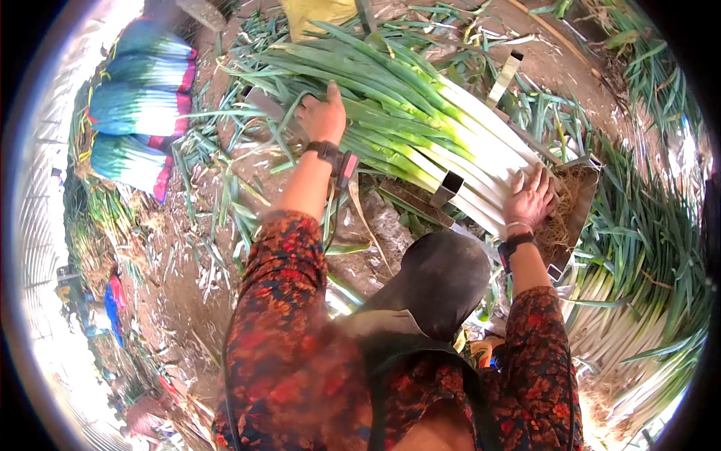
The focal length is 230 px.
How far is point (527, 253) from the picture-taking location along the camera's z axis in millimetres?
328

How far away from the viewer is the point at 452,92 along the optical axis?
0.406 m

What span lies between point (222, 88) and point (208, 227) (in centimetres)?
71.0

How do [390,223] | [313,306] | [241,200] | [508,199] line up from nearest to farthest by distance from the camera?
[313,306], [508,199], [390,223], [241,200]

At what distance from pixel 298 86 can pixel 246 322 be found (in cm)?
50.2

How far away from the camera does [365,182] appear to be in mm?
743

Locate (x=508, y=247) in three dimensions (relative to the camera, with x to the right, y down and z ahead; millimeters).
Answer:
(272, 31, 392)

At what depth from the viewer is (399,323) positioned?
30.0cm

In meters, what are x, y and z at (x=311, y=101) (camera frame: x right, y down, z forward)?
(-0.108, -0.244, 0.376)

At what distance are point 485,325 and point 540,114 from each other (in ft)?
2.571

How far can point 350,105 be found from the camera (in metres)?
0.394

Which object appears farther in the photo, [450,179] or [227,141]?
[227,141]

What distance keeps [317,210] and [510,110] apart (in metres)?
0.679

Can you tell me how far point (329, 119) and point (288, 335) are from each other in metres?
0.340

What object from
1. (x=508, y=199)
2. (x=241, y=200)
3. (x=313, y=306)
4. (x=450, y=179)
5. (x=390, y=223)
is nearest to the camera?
(x=313, y=306)

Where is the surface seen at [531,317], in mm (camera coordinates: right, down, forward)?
(236, 125, 258)

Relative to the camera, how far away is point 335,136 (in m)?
0.371

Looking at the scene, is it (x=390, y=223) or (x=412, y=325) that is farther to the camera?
(x=390, y=223)

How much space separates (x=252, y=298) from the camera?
0.207m

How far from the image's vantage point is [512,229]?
38.9 cm

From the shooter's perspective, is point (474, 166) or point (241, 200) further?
point (241, 200)

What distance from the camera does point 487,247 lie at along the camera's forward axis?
1.654 ft

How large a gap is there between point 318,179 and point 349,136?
0.160 meters
